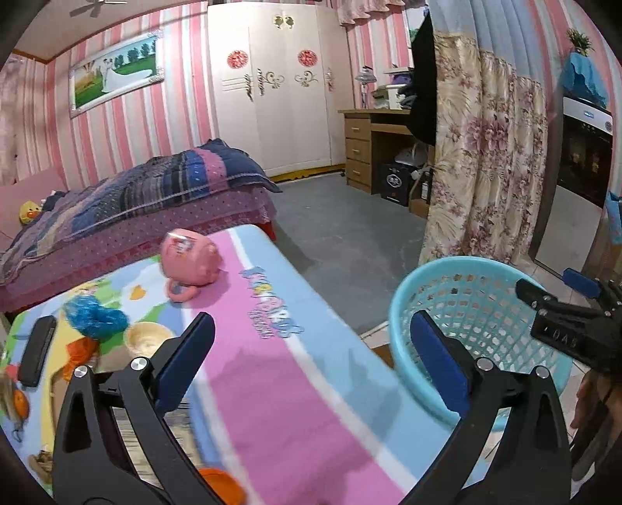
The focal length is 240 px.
**depth of the cream paper cup near (145, 338)
Report lengths in meters. Answer in a sentence.**
The camera is separated from the cream paper cup near (145, 338) by 0.21 metres.

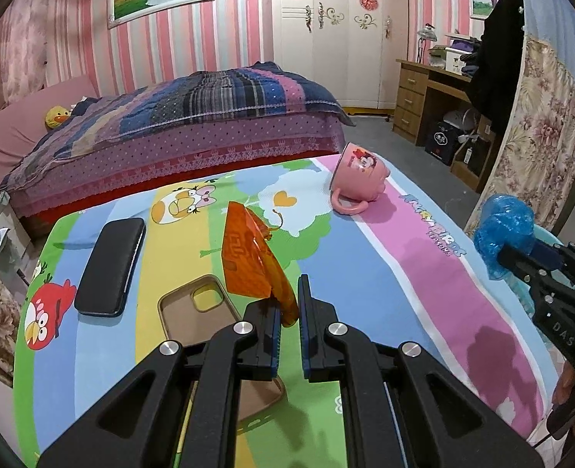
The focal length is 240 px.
**depth of the pink mug near (356, 177)
Report lengths in meters. Answer in a sentence.**
The camera is separated from the pink mug near (356, 177) by 0.30 metres.

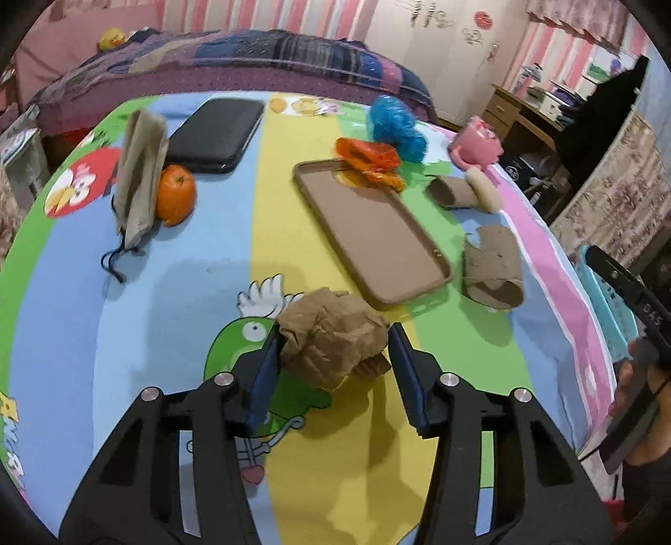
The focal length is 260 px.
**depth of the brown phone case near (369, 227)
Report lengths in meters. Answer in a sentence.**
The camera is separated from the brown phone case near (369, 227) by 0.19 metres.

